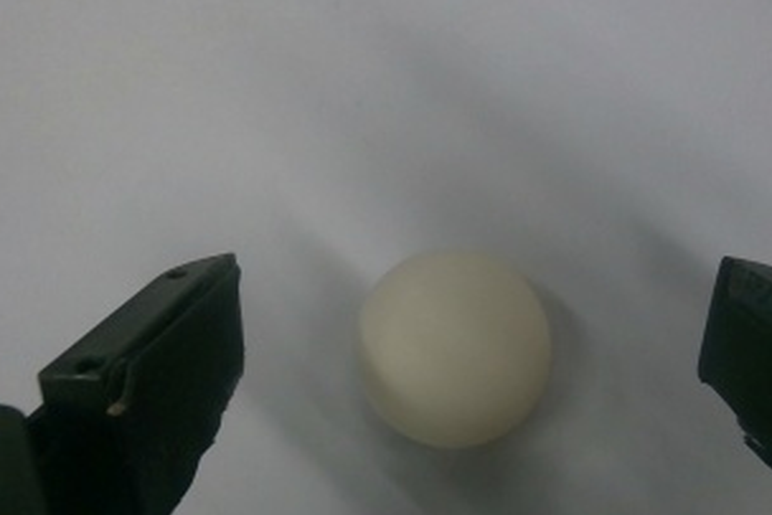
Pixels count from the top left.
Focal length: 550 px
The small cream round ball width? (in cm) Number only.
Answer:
3.8
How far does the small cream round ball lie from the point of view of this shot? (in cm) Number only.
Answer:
10.3
